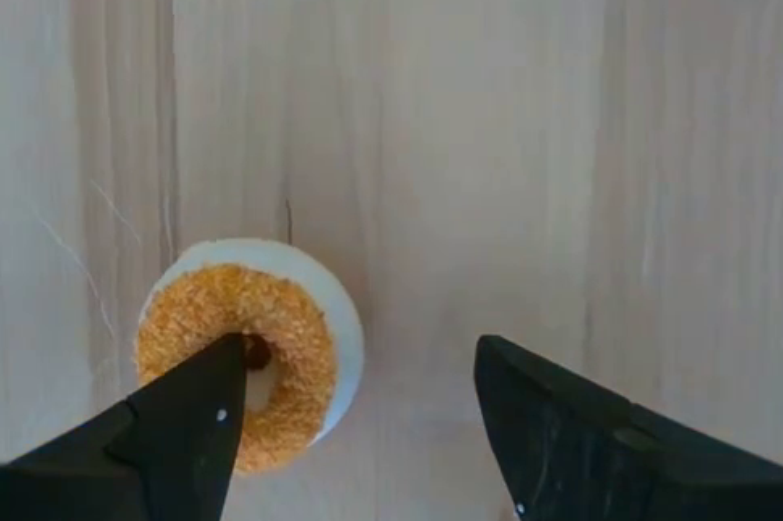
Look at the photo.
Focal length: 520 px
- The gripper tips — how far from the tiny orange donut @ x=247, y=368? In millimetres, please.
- 26 millimeters
